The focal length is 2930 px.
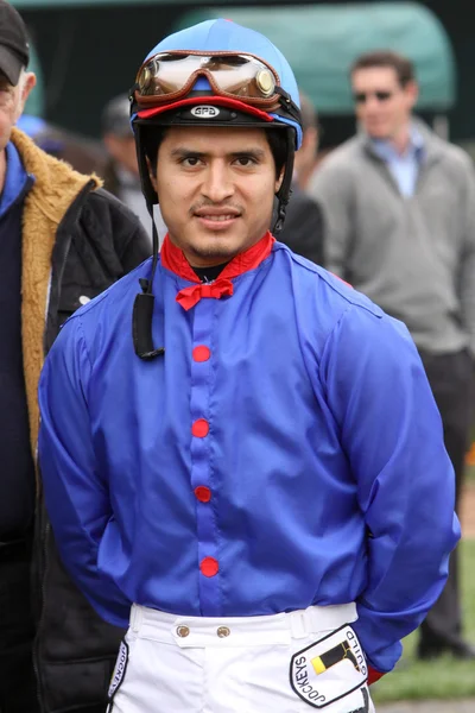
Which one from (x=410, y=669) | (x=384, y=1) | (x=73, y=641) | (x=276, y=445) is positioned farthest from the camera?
(x=384, y=1)

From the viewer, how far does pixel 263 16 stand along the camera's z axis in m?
28.7

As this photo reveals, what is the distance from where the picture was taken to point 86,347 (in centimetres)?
652

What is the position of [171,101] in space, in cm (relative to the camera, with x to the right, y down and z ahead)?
(-14, -53, 614)

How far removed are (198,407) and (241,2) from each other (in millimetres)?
25099

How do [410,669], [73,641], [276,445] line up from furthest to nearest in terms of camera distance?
1. [410,669]
2. [73,641]
3. [276,445]

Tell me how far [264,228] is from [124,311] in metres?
0.38

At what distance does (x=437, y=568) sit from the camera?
620 centimetres

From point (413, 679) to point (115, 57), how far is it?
20.0 metres

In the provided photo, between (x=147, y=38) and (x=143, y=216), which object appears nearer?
(x=143, y=216)

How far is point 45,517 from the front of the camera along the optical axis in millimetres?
7187

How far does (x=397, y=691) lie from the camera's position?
492 inches

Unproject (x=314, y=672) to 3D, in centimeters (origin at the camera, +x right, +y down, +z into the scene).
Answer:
(16, 65, 600)

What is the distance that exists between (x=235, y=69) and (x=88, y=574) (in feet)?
4.20

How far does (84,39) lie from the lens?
105 feet

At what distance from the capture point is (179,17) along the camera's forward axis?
31.7 m

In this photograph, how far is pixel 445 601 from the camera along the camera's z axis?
13875 mm

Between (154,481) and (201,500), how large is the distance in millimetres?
117

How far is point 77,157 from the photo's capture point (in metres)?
18.6

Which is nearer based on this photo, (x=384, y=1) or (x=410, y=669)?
(x=410, y=669)

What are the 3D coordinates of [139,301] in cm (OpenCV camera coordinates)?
(-21, -12, 637)

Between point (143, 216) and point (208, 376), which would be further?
point (143, 216)

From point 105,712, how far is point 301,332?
5.64 ft
